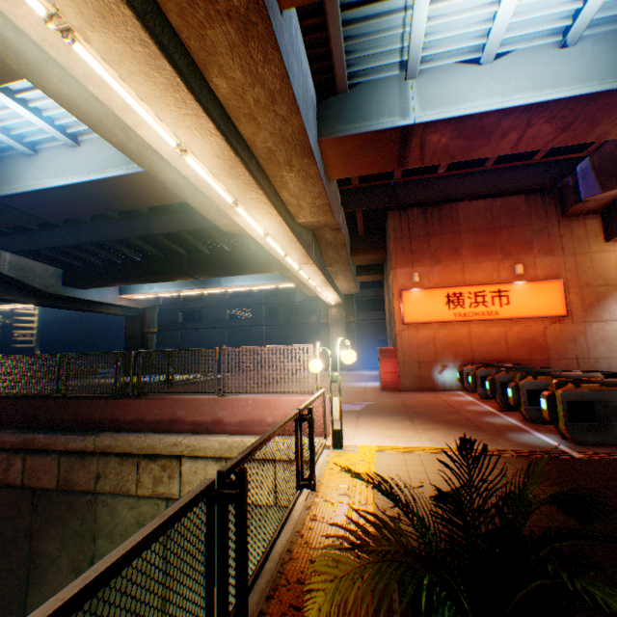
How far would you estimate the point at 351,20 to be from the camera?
22.5ft

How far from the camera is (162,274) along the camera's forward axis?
2194 cm

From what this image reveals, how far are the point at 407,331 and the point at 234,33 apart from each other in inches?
497

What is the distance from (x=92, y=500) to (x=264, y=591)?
25.7 ft

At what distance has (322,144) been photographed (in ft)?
27.9

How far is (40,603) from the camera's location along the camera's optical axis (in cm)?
791

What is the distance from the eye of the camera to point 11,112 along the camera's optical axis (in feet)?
29.2

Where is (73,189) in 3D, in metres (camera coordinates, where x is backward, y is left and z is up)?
(-10.38, 7.89, 4.00)

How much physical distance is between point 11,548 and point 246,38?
1321 cm

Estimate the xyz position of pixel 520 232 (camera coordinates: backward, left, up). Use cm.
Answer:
(-1408, -966, 345)

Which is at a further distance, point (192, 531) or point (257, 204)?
point (257, 204)

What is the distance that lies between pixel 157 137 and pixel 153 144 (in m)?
0.25

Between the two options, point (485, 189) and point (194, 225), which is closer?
point (485, 189)

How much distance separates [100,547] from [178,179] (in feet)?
31.8

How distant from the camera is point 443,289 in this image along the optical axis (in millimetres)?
14289

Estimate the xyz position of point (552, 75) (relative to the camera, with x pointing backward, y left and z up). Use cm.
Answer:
(-728, -577, 550)

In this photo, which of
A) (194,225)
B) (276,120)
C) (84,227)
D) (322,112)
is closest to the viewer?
(276,120)

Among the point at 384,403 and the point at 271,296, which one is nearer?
the point at 384,403

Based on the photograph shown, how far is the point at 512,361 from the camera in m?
13.5

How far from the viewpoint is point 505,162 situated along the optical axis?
1238 centimetres

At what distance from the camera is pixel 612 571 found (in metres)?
2.76

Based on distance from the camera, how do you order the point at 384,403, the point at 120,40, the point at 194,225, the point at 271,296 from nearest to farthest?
the point at 120,40
the point at 384,403
the point at 194,225
the point at 271,296

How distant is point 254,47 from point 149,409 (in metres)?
8.19
